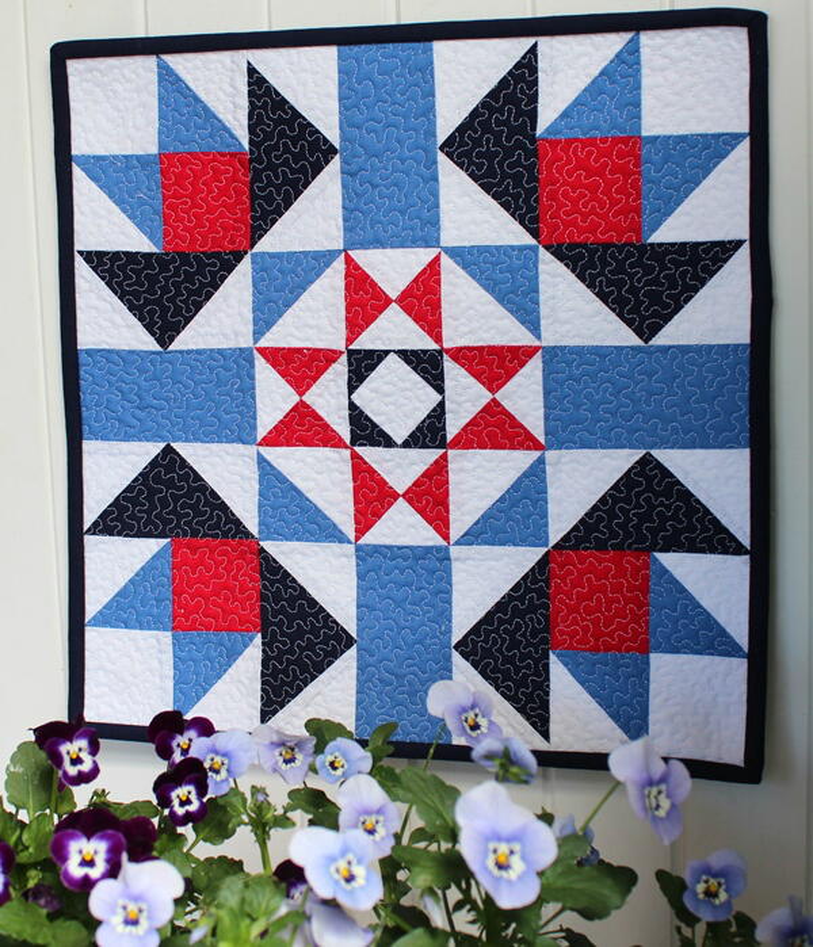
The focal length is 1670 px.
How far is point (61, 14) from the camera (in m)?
1.176
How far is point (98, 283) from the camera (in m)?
1.183
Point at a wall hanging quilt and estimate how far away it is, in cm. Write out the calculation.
Location: (422, 378)
Endpoints: (178, 37), (709, 774)
Size in the image = sqrt((709 - 178)^2 + (774 - 37)^2) = 908 px
Actual size ≈ 62.0 cm
Distance from the camera = focal length * actual size / size in the image = 1670 * 62.0 / 908 = 114.0 cm
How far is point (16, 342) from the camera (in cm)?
121.9
